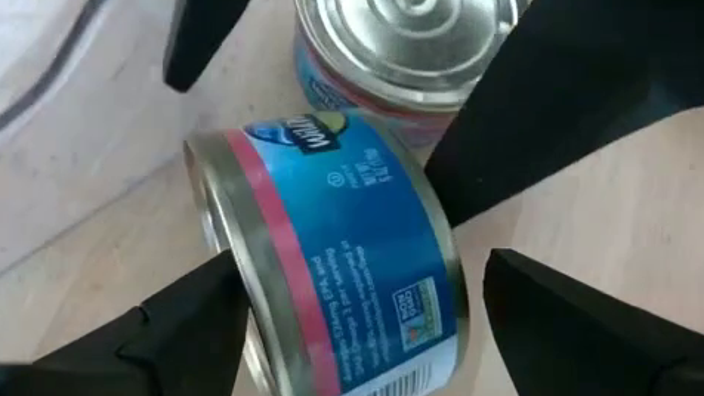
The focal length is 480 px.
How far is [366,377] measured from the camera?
0.091m

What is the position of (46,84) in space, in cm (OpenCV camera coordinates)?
(-11.2, -4.2, 16.7)

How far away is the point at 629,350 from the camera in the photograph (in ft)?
0.215

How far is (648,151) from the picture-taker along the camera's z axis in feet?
0.707

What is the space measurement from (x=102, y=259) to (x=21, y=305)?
2.8cm

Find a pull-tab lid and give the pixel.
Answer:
[413, 5]

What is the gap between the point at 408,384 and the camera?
98mm

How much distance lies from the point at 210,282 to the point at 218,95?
0.372ft

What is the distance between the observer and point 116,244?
15.7 centimetres

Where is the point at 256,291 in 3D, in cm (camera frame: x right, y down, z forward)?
(-1.7, 1.6, 8.4)

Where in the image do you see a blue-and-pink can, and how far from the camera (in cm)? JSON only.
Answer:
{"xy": [332, 271], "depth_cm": 8.7}

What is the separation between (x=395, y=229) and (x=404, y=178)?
12mm

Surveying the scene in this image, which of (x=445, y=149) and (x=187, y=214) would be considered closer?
(x=445, y=149)

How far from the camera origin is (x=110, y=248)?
15.6cm

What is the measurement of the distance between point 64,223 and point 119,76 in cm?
5.8

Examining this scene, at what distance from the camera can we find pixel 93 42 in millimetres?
175

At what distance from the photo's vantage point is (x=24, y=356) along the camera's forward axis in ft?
0.466

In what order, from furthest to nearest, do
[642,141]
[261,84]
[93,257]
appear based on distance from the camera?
[642,141]
[261,84]
[93,257]
